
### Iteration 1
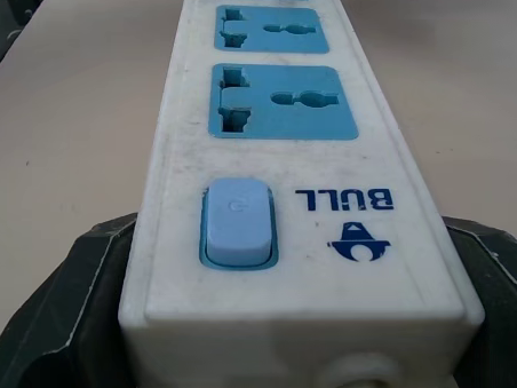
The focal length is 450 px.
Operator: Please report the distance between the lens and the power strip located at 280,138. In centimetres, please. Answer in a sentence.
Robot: That's 8.9 cm.
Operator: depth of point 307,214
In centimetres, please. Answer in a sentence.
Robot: It's about 7.5 cm away.
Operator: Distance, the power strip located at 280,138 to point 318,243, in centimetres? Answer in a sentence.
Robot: I'd say 2.7 cm.
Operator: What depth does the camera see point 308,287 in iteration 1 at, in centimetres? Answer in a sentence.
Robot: The depth is 6.6 cm.
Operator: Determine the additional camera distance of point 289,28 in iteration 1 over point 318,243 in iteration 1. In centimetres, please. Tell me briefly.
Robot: Around 6.0 cm, I think.

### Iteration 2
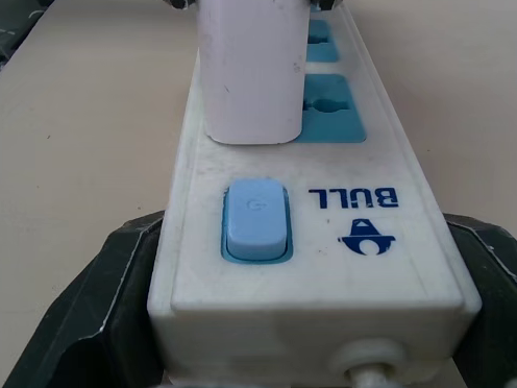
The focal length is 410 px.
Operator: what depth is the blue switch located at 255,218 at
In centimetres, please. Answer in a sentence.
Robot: It's 7.2 cm away.
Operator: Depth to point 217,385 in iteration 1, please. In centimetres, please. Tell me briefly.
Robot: Close to 7.1 cm.
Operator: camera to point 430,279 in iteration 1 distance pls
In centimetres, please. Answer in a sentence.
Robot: Point 430,279 in iteration 1 sits about 6.7 cm away.
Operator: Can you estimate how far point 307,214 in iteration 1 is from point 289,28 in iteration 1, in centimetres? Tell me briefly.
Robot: Around 7.7 cm, point to point.
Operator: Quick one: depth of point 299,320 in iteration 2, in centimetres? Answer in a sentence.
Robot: I'd estimate 6.5 cm.
